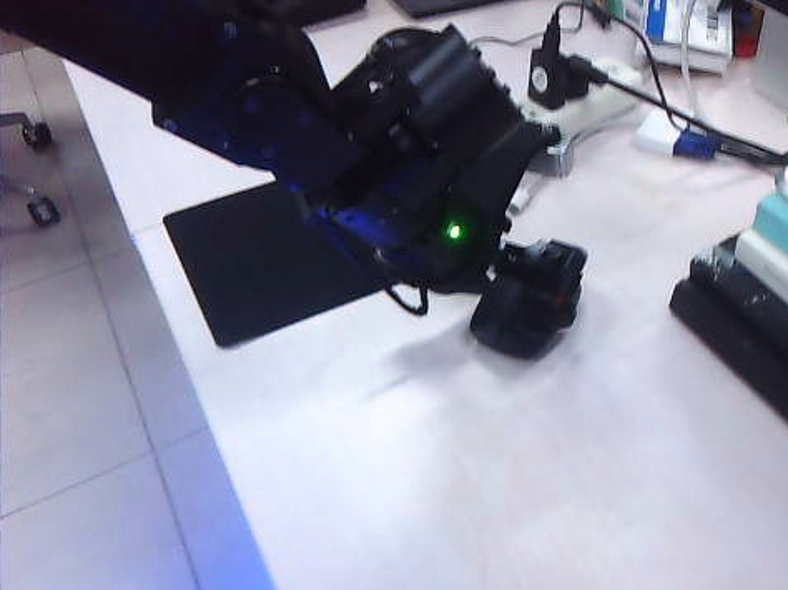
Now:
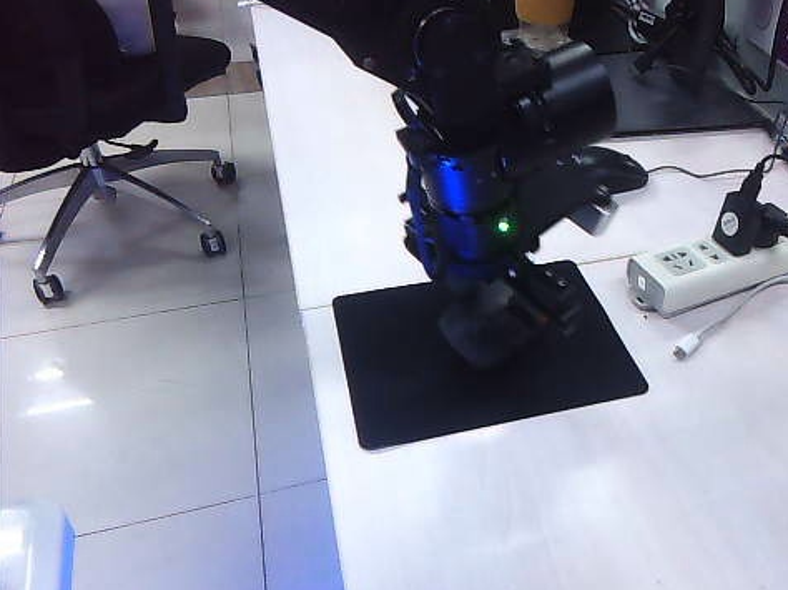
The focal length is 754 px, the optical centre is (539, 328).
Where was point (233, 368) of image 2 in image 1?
[96, 334]
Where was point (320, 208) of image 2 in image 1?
[130, 134]
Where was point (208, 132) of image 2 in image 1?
[8, 94]
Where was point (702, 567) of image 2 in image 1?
[550, 383]
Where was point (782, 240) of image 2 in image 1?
[591, 88]
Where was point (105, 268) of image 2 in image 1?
out of view
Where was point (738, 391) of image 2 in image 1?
[569, 232]
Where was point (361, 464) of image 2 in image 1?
[220, 362]
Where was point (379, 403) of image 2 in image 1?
[228, 305]
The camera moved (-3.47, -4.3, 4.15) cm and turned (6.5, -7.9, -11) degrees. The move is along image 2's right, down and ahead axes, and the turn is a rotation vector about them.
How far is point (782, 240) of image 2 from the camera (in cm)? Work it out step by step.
Match in image 1: (591, 88)
Lens distortion: small
With the camera's turn undone = (591, 88) rotated by (-6.5, 7.9, 11) degrees = (731, 199)
Shift in x = 731 - 782 = -51 px
Pixels from centre = 731 - 539 = 192 px
Depth = (focal length * move right - pixels from centre * move ahead) / shift = (754 * (-3.47) - 192 * 4.15) / (-51) = (-2616.38 - 796.8) / (-51) = -3413.18 / (-51) = 66.9 cm
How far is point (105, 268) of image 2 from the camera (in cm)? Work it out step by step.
Match in image 1: out of view, so can't triangulate
Estimated depth ≈ 186.7 cm
